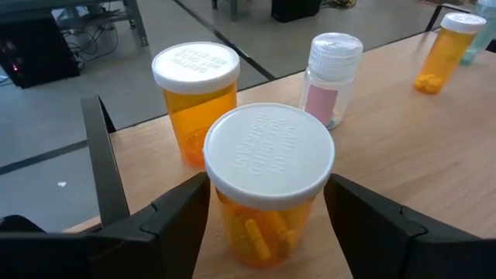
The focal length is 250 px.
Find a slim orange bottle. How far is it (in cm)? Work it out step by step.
Position in the image: (443, 50)
Edges: (433, 43), (459, 60)
Size in the image = √((459 − 433)² + (60 − 43)²) = 31 px
Physical size ≈ 2.4 cm
Distance from the camera = focal length × physical size / size in the image = 250 × 2.4 / 31 = 19.4 cm
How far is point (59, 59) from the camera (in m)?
2.190
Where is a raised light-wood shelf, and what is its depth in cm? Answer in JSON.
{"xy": [403, 146], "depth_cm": 17.8}
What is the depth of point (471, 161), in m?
0.168
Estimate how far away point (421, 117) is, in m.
0.202
